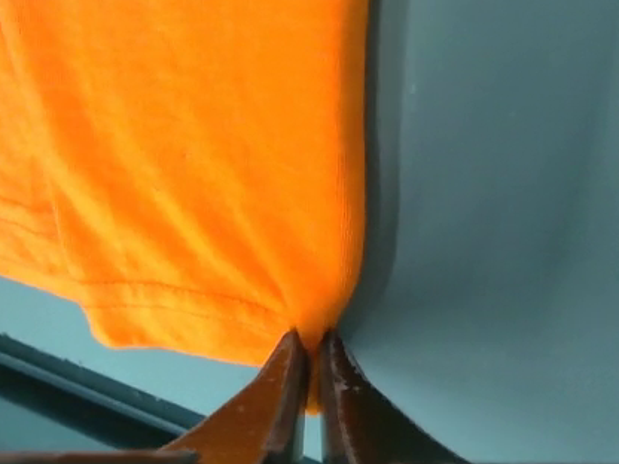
Question: What is the distance between the camera and the surface at (509,76) (meters)?
Answer: about 0.102 metres

Question: What is the distance between the camera and the surface at (247,231) (meters)?
Answer: about 0.140 metres

Question: What is the distance between the camera and the surface at (387,417) (meters)?
Answer: about 0.089 metres

Question: What is the distance between the camera and the surface at (54,408) (meters)?
Answer: about 0.242 metres

Question: What is the distance between the camera and the surface at (72,101) (meters)?
Answer: about 0.144 metres

Question: What is the distance between the camera and the surface at (168,299) (meters)?
Answer: about 0.159 metres

Question: What's the depth to the surface at (231,201) (meters)?
Answer: about 0.138 metres

Question: What's the as-the-crow-flies distance from the surface at (509,76) to the surface at (231,201) (meters)?
Answer: about 0.067 metres

